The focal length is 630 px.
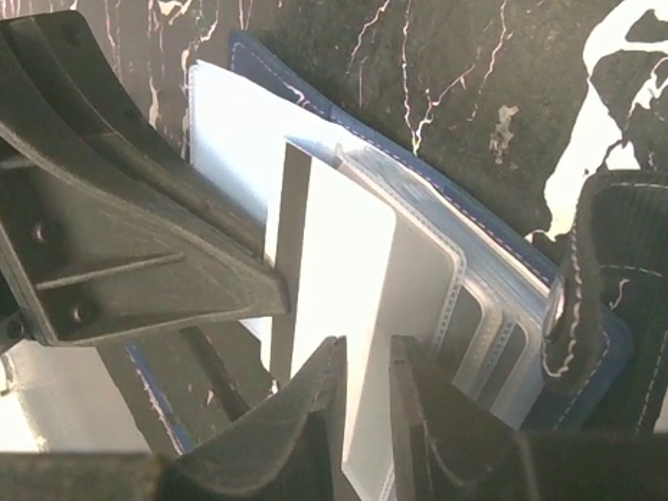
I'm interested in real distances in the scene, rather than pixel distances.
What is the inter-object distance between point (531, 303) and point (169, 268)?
0.121 m

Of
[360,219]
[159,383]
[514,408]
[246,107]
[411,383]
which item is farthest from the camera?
[159,383]

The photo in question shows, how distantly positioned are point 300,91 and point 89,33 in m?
0.079

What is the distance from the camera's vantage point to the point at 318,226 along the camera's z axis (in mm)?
177

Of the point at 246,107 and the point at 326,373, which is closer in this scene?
the point at 326,373

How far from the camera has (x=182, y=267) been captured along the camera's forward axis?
0.661 ft

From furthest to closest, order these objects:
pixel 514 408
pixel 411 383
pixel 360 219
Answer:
1. pixel 360 219
2. pixel 514 408
3. pixel 411 383

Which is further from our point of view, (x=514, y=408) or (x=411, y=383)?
(x=514, y=408)

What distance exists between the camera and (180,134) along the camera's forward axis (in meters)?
0.274

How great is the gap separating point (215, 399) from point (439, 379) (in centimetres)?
23.2

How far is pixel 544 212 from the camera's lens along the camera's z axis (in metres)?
0.132

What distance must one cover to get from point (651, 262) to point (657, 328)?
0.043 ft

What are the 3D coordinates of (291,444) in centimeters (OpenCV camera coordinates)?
(-0.5, 2.5, 8.1)

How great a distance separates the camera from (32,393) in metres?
0.791

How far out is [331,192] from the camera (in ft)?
0.550

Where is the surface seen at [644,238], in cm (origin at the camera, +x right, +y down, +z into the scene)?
(5.9, -0.2, 11.5)

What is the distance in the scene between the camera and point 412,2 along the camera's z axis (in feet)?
0.494

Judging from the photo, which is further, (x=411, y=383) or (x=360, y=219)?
(x=360, y=219)

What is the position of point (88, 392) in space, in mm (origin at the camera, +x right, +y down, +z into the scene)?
(-205, 119, 534)

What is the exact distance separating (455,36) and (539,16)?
0.075ft

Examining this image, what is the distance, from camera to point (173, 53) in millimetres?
262

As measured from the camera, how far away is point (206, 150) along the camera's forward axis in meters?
0.197

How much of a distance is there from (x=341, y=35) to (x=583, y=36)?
7.5cm
